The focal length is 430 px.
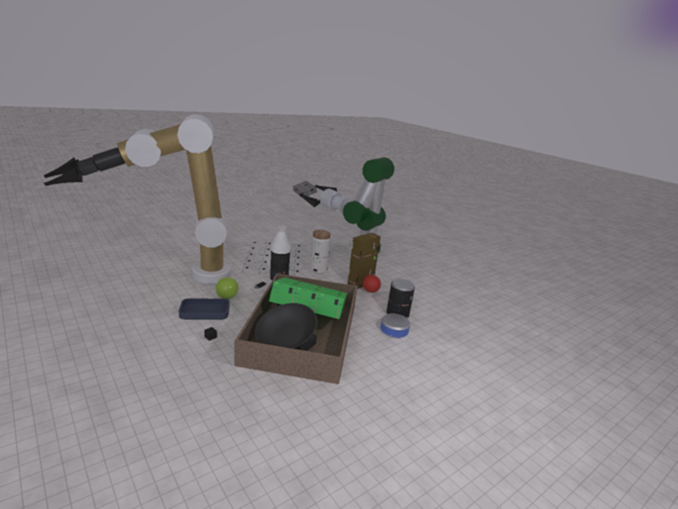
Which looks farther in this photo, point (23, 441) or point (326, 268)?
point (326, 268)

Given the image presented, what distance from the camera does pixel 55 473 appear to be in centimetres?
75.3

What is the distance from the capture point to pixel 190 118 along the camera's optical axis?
1231 millimetres

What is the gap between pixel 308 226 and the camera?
2017 mm

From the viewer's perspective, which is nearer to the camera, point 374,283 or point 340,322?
point 340,322

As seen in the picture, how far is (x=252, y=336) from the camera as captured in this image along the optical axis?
116.5 centimetres

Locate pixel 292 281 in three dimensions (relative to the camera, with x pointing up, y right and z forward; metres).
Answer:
(-0.080, -0.138, 1.293)

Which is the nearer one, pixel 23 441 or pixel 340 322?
pixel 23 441

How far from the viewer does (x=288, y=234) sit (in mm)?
1903

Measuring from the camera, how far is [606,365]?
1.234 m

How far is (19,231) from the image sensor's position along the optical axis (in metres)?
1.645

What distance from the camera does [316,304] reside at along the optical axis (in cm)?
117.9

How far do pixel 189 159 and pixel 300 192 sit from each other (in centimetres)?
67.4

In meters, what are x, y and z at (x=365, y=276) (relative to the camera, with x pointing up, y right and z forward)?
(-0.077, 0.091, 1.485)

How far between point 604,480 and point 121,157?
143.7 centimetres

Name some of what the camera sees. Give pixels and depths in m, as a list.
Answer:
- bowl (286, 326): 1.161 m
- tray (204, 309): 1.277 m
- box (363, 258): 1.459 m

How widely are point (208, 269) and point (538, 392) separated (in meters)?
1.034

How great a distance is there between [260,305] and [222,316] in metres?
0.122
